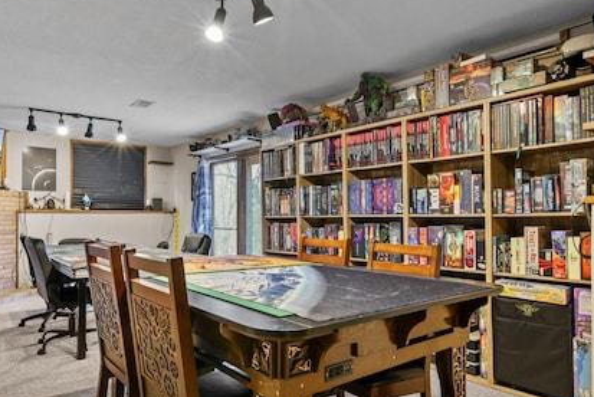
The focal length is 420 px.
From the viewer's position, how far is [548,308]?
2635mm

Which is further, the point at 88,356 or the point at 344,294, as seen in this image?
the point at 88,356

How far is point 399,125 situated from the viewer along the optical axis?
136 inches

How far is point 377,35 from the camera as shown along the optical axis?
9.51ft

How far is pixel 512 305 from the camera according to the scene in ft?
9.06

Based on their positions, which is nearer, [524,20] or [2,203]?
[524,20]

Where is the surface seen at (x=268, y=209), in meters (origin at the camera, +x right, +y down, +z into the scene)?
(-0.34, 0.12, 4.53)

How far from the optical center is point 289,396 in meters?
1.09

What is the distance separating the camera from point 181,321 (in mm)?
1123

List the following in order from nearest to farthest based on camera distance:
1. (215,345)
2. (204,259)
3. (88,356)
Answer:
1. (215,345)
2. (204,259)
3. (88,356)

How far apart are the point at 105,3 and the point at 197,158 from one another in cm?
399

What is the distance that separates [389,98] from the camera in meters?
3.59

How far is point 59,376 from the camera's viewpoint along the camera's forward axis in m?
2.60

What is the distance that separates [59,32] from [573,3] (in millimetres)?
3031

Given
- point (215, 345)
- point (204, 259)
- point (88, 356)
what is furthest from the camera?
point (88, 356)

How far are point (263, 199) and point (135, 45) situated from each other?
219 centimetres

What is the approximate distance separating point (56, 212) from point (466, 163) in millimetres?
5020

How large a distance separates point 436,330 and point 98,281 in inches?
52.6

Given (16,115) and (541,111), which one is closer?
(541,111)

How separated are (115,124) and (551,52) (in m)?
4.36

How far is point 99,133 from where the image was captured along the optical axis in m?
5.44

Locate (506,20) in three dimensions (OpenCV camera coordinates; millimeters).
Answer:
(1243, -1071, 2806)

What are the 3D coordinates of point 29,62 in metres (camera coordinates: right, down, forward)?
(-2.04, -1.04, 2.97)
